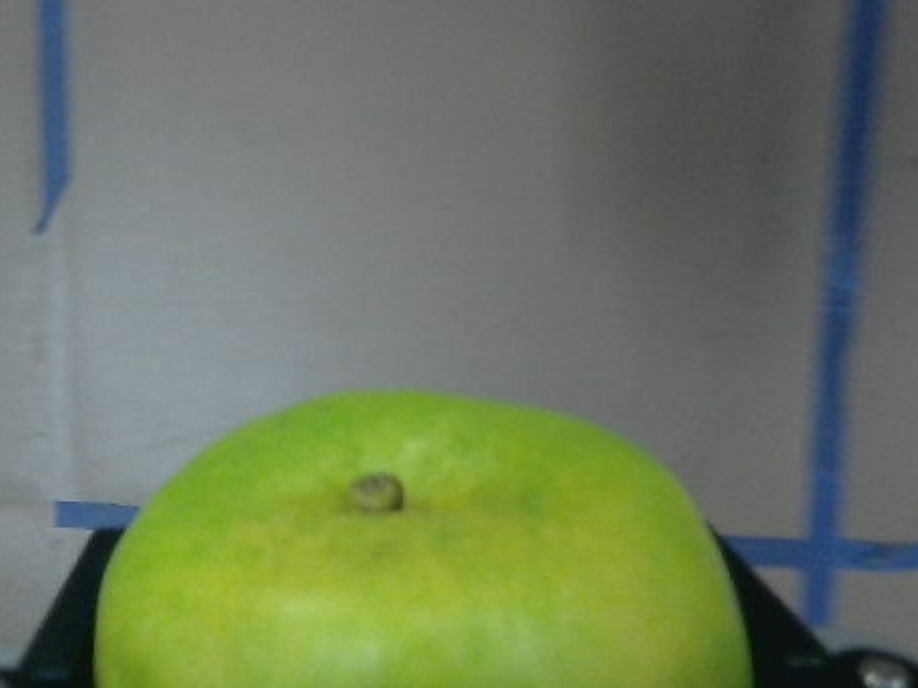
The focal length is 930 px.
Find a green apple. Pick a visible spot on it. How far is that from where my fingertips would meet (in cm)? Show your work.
Where the fingertips would meet: pixel (395, 550), depth ≈ 16.0 cm
Green apple: pixel (373, 544), depth ≈ 13.0 cm
Ahead = object depth − fingertip depth = 13.0 − 16.0 = -3.0 cm
Right of the fingertips ≈ -0.5 cm
Down from the fingertips ≈ -1.2 cm
Total distance = √(ahead² + right² + down²) = √((-3.0)² + (-0.5)² + (-1.2)²) = 3.3 cm
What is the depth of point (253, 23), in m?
0.290
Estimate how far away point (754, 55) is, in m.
0.267
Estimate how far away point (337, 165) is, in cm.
29.2
